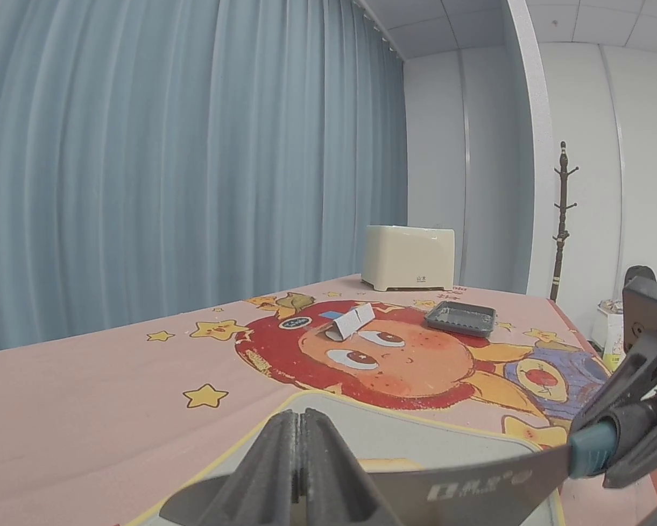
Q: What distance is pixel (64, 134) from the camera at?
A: about 21.4 in
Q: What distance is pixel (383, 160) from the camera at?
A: about 89.1 in
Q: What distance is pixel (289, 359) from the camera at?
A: about 11.3 in
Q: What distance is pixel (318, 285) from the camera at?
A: about 27.9 in
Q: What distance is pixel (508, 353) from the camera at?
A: about 12.5 in
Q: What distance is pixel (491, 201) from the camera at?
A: about 93.3 in
